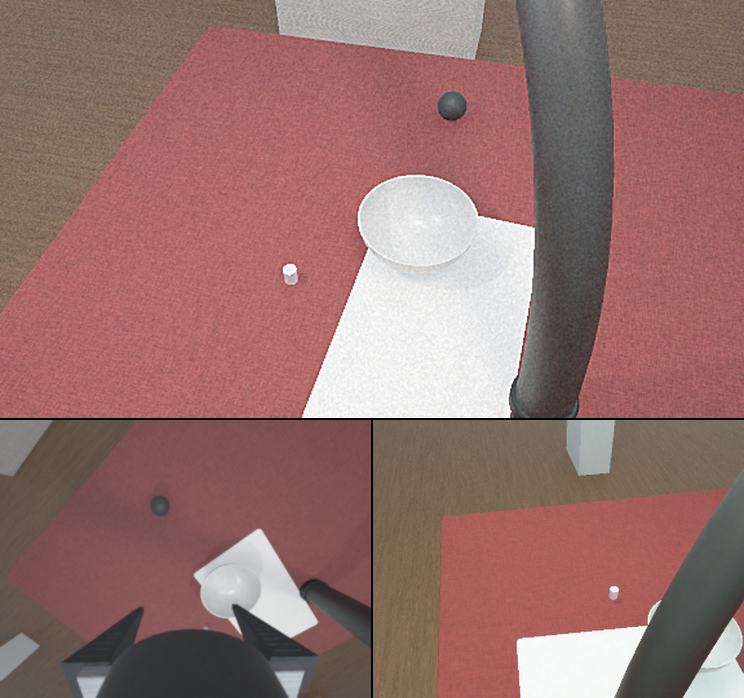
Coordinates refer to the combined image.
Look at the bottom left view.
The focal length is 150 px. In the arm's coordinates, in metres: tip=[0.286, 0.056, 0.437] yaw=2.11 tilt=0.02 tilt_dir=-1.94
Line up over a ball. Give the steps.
Ball: at (159, 505)
Where the gripper would land: (187, 542)
Gap right in the image ~ -0.071 m
Gap up in the image ~ 0.111 m
Image right, in the arm's axes = (cos(yaw), sin(yaw)) = (cos(2.11), sin(2.11)) = (-0.513, 0.858)
Image up, in the arm's axes = (-sin(yaw), cos(yaw)) = (-0.858, -0.513)
Move = gap right * image right + gap up * image up = -0.071 * (-0.513, 0.858) + 0.111 * (-0.858, -0.513) = (-0.059, -0.118) m
Target = tip + move = (0.286, 0.056) + (-0.059, -0.118) = (0.227, -0.062) m
Length of the move = sqrt((-0.059)**2 + (-0.118)**2) = 0.132 m
Already lined up (within 0.02 m)? 0.132 >= 0.02, so no
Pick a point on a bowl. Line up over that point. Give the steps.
Bowl: at (230, 589)
Where the gripper would land: (187, 542)
Gap right in the image ~ 0.148 m
Gap up in the image ~ -0.174 m
Image right, in the arm's axes = (cos(yaw), sin(yaw)) = (cos(2.11), sin(2.11)) = (-0.513, 0.858)
Image up, in the arm's axes = (-sin(yaw), cos(yaw)) = (-0.858, -0.513)
Move = gap right * image right + gap up * image up = 0.148 * (-0.513, 0.858) + (-0.174) * (-0.858, -0.513) = (0.073, 0.216) m
Target = tip + move = (0.286, 0.056) + (0.073, 0.216) = (0.359, 0.272) m
Length of the move = sqrt(0.073**2 + 0.216**2) = 0.228 m
Already lined up (within 0.02 m)? 0.228 >= 0.02, so no
